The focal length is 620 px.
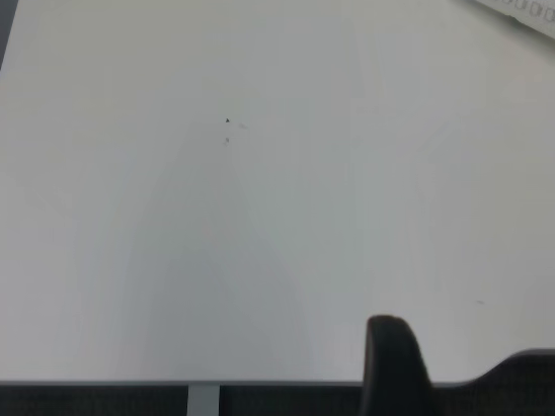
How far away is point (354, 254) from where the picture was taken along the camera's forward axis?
0.499m

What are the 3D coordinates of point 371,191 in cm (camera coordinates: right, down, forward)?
(7.9, -1.4, 52.6)

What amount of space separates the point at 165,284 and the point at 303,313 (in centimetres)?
11.1

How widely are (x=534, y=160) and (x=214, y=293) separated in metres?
0.296

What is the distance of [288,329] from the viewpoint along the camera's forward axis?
1.545 ft

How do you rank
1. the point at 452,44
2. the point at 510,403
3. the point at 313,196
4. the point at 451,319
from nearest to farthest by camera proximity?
1. the point at 451,319
2. the point at 313,196
3. the point at 452,44
4. the point at 510,403

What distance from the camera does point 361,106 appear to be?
56.8cm

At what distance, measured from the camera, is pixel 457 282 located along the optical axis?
1.601 ft

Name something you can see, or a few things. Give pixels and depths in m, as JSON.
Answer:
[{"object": "cup", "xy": [525, 4], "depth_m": 0.577}]

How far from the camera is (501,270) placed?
493mm

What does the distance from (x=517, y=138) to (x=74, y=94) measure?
40.0 cm

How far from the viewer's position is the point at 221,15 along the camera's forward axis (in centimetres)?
62.1

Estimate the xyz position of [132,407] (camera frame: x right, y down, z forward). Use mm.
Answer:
(-295, 407, 1261)

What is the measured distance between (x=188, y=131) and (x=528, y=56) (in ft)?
1.069

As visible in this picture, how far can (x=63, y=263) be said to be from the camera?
0.498 meters

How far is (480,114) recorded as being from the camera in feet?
1.846

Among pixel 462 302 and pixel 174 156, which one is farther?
pixel 174 156

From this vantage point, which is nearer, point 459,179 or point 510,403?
point 459,179
